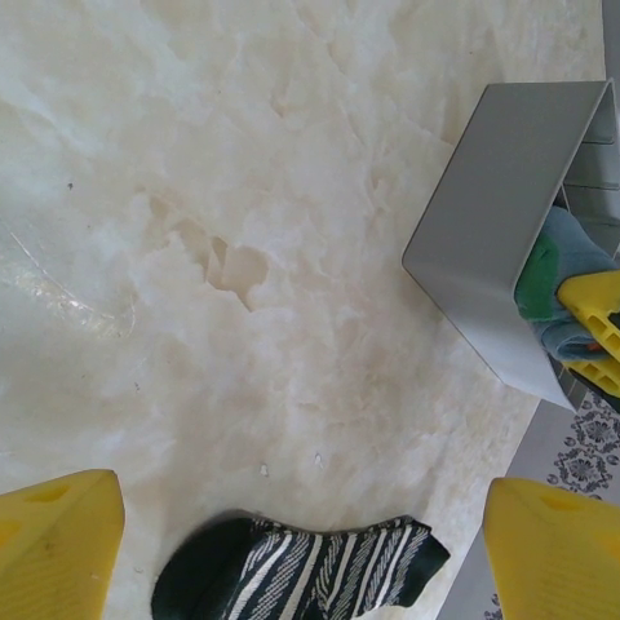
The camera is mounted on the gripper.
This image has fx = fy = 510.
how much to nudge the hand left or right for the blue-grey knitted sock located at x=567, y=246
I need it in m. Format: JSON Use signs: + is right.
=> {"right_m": 0.156}
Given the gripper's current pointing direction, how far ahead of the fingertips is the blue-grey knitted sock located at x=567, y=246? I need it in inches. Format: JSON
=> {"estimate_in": 8.6}
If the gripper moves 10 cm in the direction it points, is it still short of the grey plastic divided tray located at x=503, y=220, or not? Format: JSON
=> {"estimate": true}
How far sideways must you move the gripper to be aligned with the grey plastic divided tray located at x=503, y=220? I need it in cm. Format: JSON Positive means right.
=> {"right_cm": 12.4}
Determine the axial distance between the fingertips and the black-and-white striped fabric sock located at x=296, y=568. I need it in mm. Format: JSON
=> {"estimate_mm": 164}
